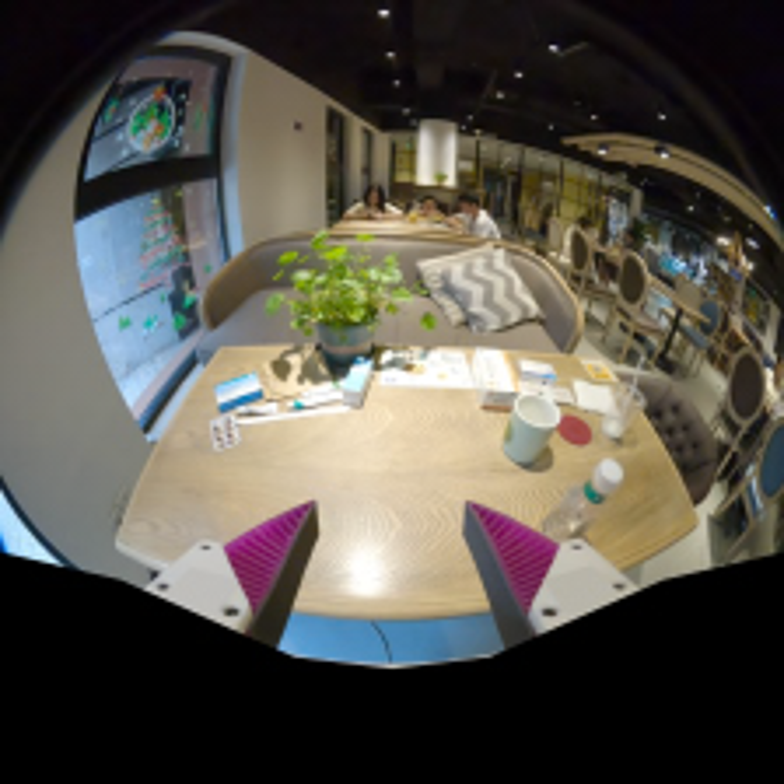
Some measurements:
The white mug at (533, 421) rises 97 mm from the table.
